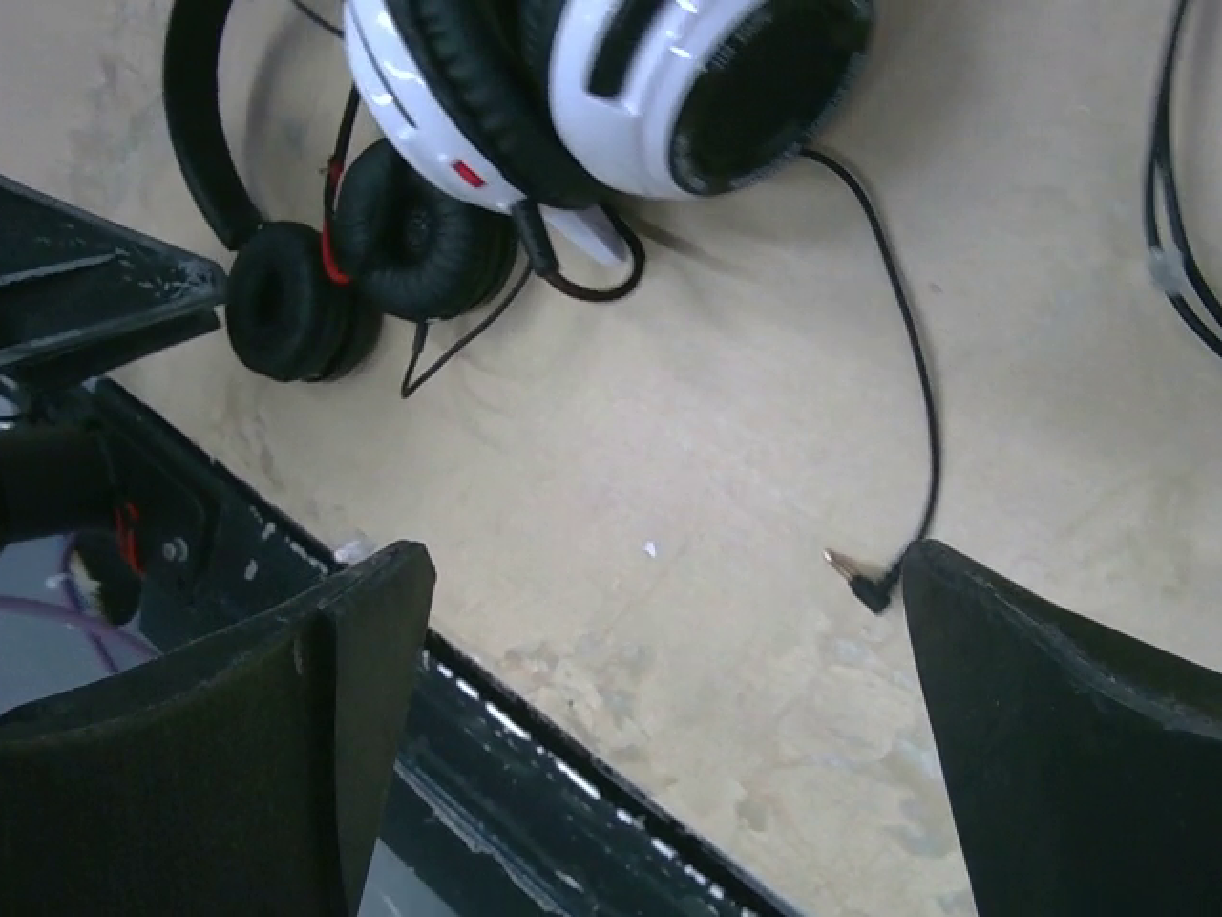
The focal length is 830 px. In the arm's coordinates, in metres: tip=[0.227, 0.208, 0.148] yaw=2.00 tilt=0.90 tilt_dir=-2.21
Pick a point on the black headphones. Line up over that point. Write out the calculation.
Black headphones: pixel (424, 249)
Where the gripper would land: (894, 469)
Offset right in the picture ≈ -0.168 m
Offset up in the picture ≈ 0.077 m
Picture right, in the arm's axes = (cos(yaw), sin(yaw)) = (cos(2.00), sin(2.00)) = (-0.416, 0.909)
Picture up, in the arm's axes = (-sin(yaw), cos(yaw)) = (-0.909, -0.416)
Move = offset right × picture right + offset up × picture up = -0.168 × (-0.416, 0.909) + 0.077 × (-0.909, -0.416) = (0.000, -0.185) m
Target = tip + move = (0.227, 0.208) + (0.000, -0.185) = (0.227, 0.023) m
Distance to move = √(0.000² + (-0.185)²) = 0.185 m
Lined up before moving (within 0.02 m)? 0.185 ≥ 0.02, so no
